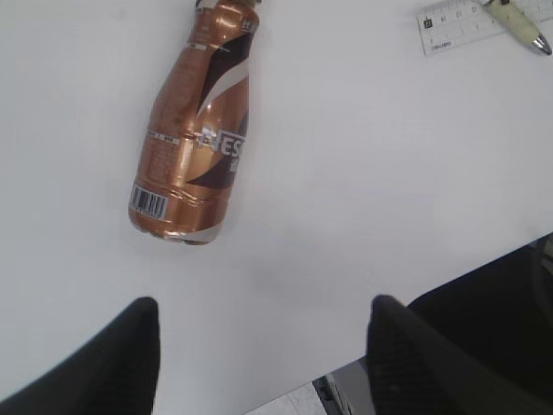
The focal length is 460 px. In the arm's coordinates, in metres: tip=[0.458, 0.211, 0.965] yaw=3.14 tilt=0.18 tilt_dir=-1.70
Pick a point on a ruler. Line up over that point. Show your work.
Ruler: pixel (450, 23)
Spot straight below the gripper: (253, 201)
Error right in the picture ≈ 0.125 m
Error up in the picture ≈ 0.115 m
Picture right, in the arm's axes = (cos(yaw), sin(yaw)) = (cos(3.14), sin(3.14)) = (-1.000, 0.002)
Picture up, in the arm's axes = (-sin(yaw), cos(yaw)) = (-0.002, -1.000)
Move = error right × picture right + error up × picture up = 0.125 × (-1.000, 0.002) + 0.115 × (-0.002, -1.000) = (-0.125, -0.115) m
Target = tip + move = (0.458, 0.211) + (-0.125, -0.115) = (0.333, 0.096) m
Distance to move = √((-0.125)² + (-0.115)²) = 0.170 m
Lined up to begin with (within 0.02 m)? 0.170 ≥ 0.02, so no
